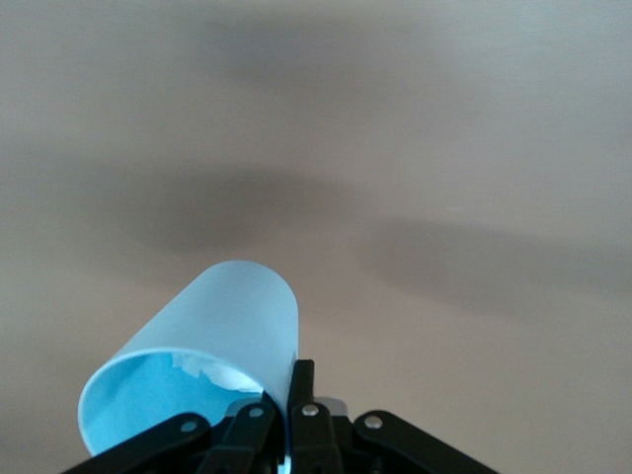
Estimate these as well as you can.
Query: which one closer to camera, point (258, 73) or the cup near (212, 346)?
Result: cup near (212, 346)
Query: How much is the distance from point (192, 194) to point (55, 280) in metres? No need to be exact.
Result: 0.21
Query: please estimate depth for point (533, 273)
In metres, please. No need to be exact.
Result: 0.29
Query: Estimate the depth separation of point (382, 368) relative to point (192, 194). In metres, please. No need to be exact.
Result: 0.05
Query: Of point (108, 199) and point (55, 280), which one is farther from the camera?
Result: point (55, 280)
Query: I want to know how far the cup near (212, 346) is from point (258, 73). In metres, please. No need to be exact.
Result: 0.20
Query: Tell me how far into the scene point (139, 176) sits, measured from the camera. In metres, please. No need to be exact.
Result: 0.32
